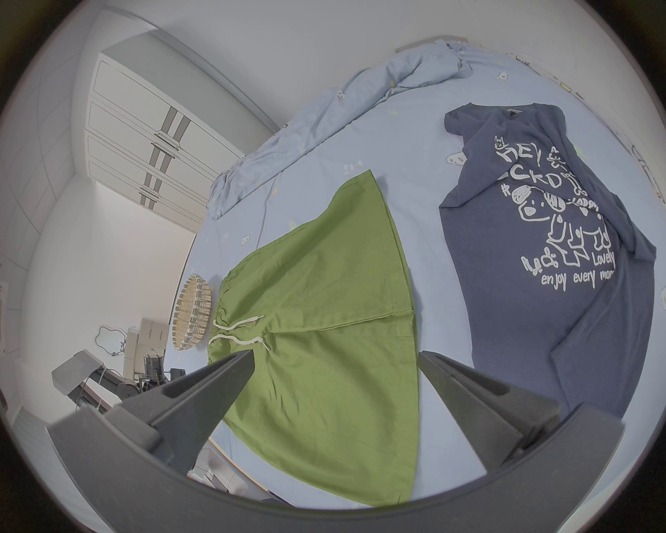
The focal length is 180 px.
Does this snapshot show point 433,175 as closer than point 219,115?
Yes

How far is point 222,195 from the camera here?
0.856m

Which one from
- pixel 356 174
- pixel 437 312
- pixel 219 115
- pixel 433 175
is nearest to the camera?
pixel 437 312

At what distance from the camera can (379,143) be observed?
0.361 m

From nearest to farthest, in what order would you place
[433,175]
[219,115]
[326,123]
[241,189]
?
[433,175] → [326,123] → [241,189] → [219,115]

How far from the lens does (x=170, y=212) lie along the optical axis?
157.6cm

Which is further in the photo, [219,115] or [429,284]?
[219,115]

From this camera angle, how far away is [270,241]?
17.63 inches

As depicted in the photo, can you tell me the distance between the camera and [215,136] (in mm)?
913

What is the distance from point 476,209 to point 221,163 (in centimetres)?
157.0

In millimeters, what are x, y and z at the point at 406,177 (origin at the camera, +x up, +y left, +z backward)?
(158, -131, -284)

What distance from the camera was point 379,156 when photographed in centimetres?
34.4

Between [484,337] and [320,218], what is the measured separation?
301 mm

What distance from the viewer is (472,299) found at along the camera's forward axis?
0.554 ft

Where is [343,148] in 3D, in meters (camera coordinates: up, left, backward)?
(0.320, -0.030, -0.434)

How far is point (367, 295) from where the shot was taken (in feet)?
0.763

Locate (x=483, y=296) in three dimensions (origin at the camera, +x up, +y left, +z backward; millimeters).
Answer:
(-34, -167, -162)

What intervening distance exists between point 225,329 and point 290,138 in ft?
2.188

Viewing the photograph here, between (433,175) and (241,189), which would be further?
(241,189)

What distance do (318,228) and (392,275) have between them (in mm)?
162

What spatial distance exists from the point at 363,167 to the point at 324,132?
284 mm

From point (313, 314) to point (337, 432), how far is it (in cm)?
17.1

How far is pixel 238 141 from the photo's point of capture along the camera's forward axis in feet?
3.387
